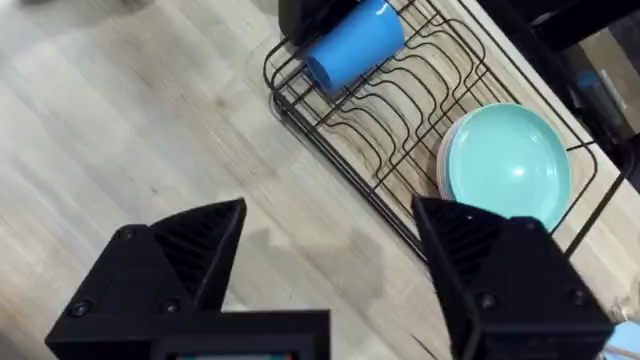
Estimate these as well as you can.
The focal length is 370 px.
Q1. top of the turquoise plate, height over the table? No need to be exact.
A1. Approximately 6 centimeters.

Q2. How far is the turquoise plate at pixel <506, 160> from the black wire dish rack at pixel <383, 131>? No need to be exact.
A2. Approximately 16 centimeters.

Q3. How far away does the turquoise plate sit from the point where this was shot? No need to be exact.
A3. Approximately 48 centimeters.

